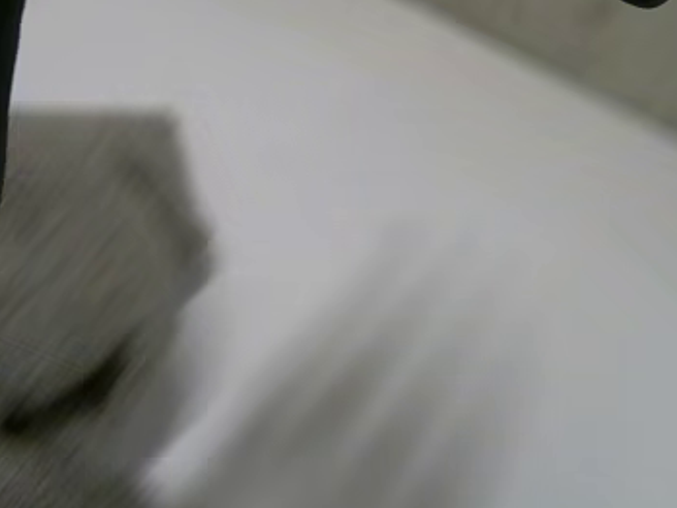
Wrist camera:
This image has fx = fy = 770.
Operator: quick q: pixel (425, 351) under 24 centimeters from the cam?
Robot: Nope
Operator: quick q: pixel (359, 68) under 100 centimeters from the cam?
Robot: Yep
Operator: quick q: pixel (536, 338) under 120 centimeters from the cam?
Robot: Yep
Operator: quick q: pixel (437, 495) under 17 centimeters from the cam?
Robot: Nope
Operator: quick q: pixel (385, 45) under 43 centimeters from the cam?
Robot: Nope
Operator: quick q: pixel (309, 115) under 130 centimeters from the cam?
Robot: Yep
